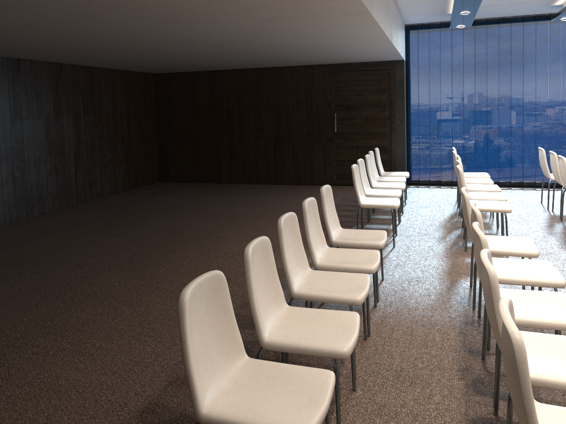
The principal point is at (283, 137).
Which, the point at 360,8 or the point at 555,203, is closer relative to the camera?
the point at 360,8

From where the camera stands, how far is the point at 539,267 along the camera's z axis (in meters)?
3.29

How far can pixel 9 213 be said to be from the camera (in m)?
7.16

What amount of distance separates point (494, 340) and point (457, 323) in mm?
309

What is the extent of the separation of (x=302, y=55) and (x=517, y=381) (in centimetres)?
685

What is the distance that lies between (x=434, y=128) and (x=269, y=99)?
335cm

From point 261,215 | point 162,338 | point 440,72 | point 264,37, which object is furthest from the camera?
point 440,72

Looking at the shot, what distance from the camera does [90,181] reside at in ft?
29.0

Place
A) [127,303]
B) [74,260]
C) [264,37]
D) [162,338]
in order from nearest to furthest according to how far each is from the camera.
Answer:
[162,338] → [127,303] → [74,260] → [264,37]

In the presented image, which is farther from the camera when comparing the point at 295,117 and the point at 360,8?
the point at 295,117

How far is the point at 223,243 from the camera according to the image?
5773 millimetres

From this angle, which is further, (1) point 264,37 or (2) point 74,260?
(1) point 264,37

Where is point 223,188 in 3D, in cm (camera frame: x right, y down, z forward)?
(-121, 105, 987)

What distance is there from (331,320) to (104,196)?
298 inches

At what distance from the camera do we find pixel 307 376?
202 cm

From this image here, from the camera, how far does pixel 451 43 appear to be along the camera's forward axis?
30.2 ft

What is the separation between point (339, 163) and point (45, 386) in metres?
7.46

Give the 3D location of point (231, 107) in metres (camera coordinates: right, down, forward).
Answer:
(-1.09, -0.64, 10.35)

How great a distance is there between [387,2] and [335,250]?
140 inches

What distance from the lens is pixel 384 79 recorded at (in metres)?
9.41

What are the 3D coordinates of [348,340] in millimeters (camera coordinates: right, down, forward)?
(312, 972, 2309)

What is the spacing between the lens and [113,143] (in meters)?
9.45

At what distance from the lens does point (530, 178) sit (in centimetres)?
892
